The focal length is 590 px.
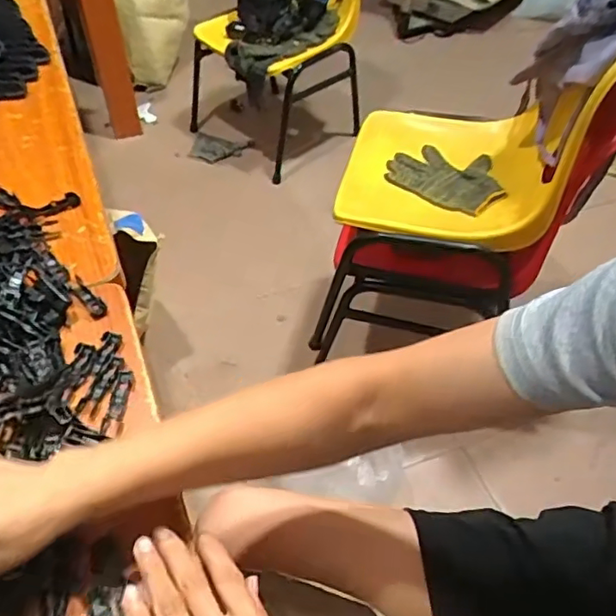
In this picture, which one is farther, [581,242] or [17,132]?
[581,242]

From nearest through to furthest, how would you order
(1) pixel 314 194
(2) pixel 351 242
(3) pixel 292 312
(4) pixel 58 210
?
(4) pixel 58 210 → (2) pixel 351 242 → (3) pixel 292 312 → (1) pixel 314 194

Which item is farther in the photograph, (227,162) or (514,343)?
(227,162)

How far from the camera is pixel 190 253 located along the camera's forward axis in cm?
150.4

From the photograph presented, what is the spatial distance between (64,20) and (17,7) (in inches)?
53.12

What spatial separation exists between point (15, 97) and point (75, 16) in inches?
59.77

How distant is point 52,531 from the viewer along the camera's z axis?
32.8 cm

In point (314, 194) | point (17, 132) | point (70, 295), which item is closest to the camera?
point (70, 295)

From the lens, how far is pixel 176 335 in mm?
1261

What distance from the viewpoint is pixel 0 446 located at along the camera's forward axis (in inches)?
16.53

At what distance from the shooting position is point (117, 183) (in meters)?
1.668

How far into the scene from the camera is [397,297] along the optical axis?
100.7cm

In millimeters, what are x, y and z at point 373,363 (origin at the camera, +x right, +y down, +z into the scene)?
(43, 36, 388)

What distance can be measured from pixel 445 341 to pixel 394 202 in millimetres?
646

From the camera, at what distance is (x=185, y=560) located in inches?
14.00

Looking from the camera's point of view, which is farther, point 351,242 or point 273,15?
point 273,15

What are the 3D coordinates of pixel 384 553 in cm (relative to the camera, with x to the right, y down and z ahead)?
(6.0, 19.3, 46.4)

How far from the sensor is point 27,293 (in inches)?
19.60

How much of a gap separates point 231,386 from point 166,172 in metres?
0.800

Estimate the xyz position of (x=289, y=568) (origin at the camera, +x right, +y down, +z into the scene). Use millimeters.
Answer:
(-14, 202, 459)

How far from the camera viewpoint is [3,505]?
1.067 ft

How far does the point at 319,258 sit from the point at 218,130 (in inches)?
29.45

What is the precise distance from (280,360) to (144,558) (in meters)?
0.942
